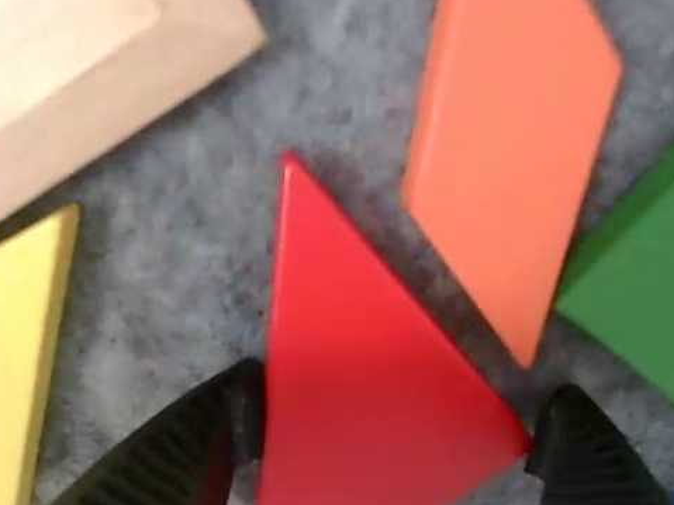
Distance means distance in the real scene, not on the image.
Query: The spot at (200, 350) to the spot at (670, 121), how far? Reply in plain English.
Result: The spot at (200, 350) and the spot at (670, 121) sit about 0.084 meters from each other.
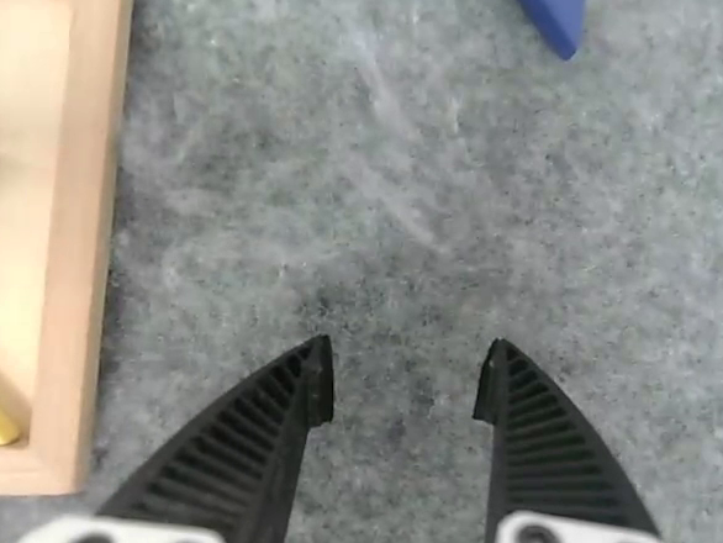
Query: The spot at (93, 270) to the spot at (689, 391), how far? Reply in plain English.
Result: The spot at (93, 270) and the spot at (689, 391) sit about 0.152 meters from each other.
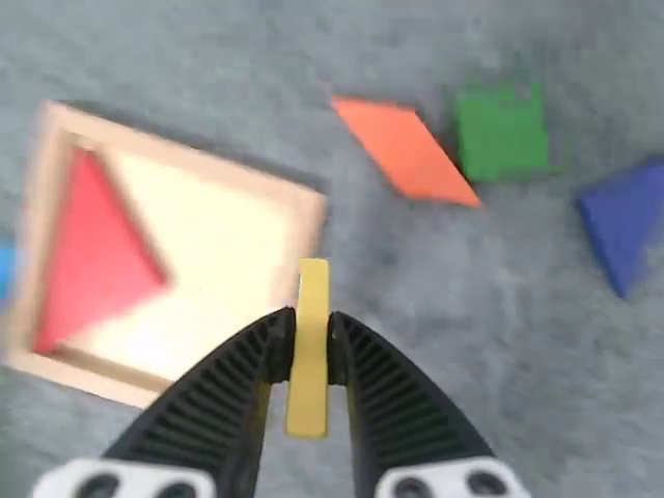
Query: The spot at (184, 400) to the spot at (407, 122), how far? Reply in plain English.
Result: The spot at (184, 400) and the spot at (407, 122) sit about 0.151 meters from each other.
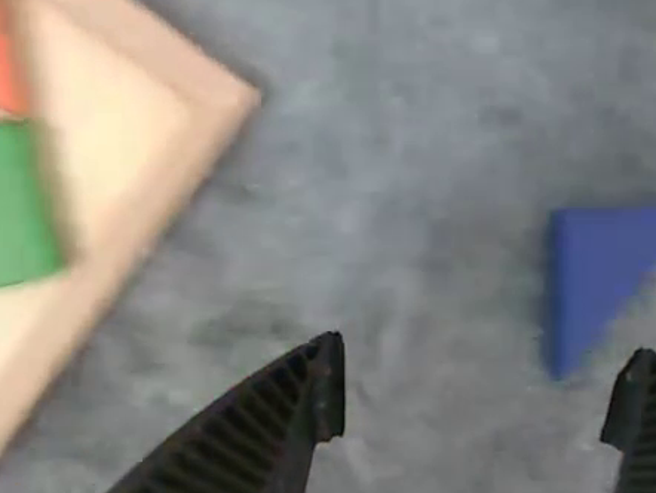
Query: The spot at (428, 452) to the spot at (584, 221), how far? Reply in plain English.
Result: The spot at (428, 452) and the spot at (584, 221) sit about 0.080 meters from each other.
